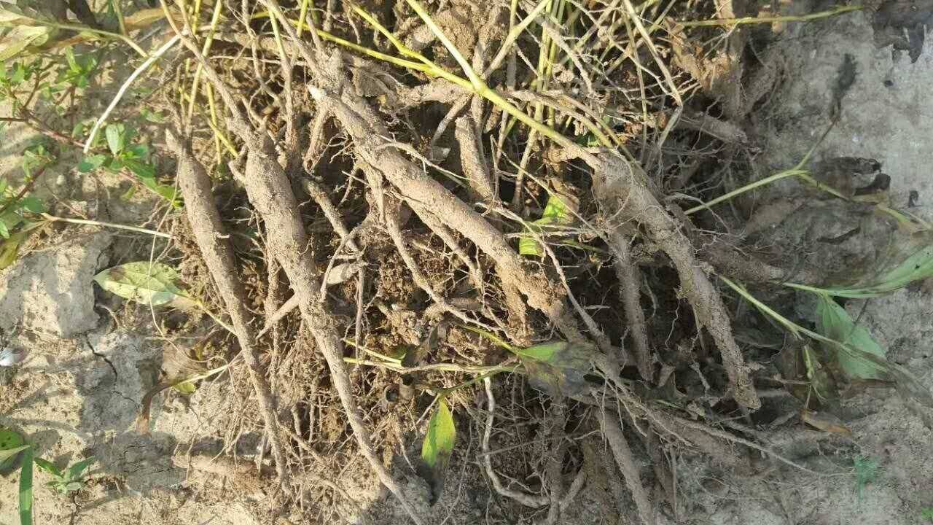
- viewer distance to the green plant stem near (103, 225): 17 in
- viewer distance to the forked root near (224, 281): 15 in
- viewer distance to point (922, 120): 16 in
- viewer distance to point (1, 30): 16 in
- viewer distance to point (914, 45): 16 in
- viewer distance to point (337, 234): 15 in
